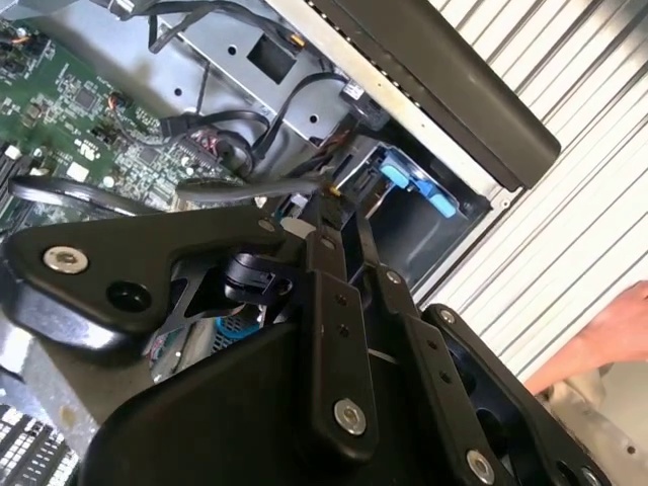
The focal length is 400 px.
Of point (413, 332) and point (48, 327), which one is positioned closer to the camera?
point (48, 327)

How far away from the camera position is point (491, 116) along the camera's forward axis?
190 millimetres

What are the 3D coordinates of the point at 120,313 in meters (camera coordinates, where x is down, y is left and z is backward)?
(0.011, 0.033, -0.064)

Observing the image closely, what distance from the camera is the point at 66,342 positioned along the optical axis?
0.063 meters

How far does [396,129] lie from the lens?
21.2 cm

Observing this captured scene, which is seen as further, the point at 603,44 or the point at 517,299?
the point at 517,299

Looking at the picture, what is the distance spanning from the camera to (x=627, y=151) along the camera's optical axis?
1.260 feet

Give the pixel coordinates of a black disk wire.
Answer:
[243, 189]

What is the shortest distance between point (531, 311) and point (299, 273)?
0.413 metres

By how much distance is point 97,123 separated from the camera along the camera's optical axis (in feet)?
1.007

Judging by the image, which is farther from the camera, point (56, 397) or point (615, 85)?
point (615, 85)

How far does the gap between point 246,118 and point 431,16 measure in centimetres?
17.4

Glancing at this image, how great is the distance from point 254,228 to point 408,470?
66 mm

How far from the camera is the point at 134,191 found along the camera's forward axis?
327mm

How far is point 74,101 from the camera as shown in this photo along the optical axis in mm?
300

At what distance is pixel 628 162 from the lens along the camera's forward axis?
388 mm

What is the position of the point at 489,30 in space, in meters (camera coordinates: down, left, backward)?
(-0.177, -0.140, -0.332)

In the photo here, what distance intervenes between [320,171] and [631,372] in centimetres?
85.6
